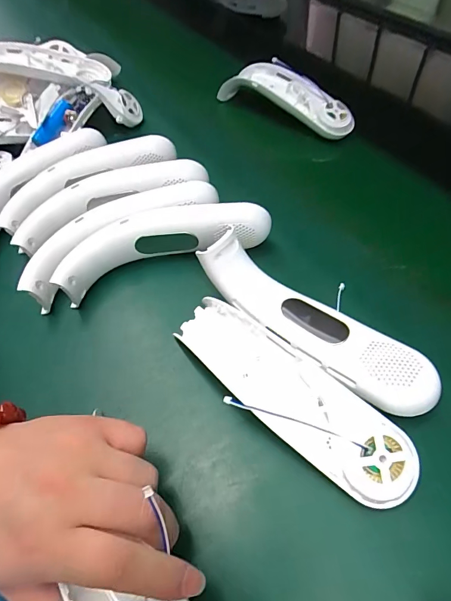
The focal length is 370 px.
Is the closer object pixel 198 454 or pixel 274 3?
pixel 198 454

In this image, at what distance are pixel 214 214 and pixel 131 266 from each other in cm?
10.3

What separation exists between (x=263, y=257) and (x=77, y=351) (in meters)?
0.192

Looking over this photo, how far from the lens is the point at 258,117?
485mm

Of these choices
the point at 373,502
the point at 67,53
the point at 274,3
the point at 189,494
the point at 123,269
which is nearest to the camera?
the point at 373,502

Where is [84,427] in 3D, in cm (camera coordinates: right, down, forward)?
(-8.4, 7.6, 22.2)

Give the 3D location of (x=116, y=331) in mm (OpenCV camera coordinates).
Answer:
(-97, 28, 330)

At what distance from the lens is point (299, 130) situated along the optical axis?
0.474m

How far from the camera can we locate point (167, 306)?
33.5cm

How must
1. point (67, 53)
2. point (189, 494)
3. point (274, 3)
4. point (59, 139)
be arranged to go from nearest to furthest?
point (189, 494) → point (59, 139) → point (67, 53) → point (274, 3)

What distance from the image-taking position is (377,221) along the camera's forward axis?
1.254ft

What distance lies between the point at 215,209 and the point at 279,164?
0.693ft

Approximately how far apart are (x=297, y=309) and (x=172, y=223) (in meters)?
0.137

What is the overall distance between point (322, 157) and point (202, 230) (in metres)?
0.237

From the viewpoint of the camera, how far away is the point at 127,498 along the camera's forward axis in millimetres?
194

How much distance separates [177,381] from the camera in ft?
0.989

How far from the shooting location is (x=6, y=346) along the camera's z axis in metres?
0.329

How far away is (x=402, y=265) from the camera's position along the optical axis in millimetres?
351

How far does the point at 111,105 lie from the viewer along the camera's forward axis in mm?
472

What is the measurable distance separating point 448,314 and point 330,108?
11.28 inches

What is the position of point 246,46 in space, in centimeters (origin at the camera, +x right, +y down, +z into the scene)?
(4.6, -56.3, 82.2)

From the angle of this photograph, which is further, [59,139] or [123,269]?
[59,139]

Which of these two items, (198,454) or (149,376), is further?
(149,376)
